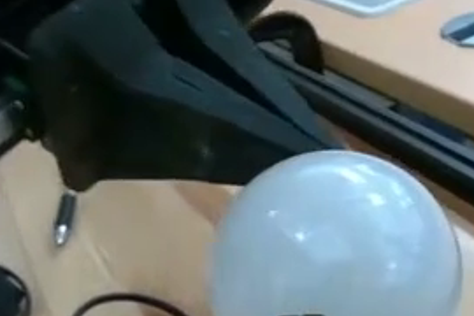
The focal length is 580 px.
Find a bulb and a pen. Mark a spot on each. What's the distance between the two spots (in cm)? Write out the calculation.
Bulb: at (337, 248), depth ≈ 12.7 cm
Pen: at (64, 218), depth ≈ 40.6 cm
Difference across the image ≈ 15.9 cm
Depth difference = 40.6 − 12.7 = 27.9 cm
Distance = √(difference across the image² + depth difference²) = √(15.9² + 27.9²) = 32.1 cm
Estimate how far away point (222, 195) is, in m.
0.401
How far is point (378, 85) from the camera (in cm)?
49.2
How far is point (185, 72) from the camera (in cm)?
14.8
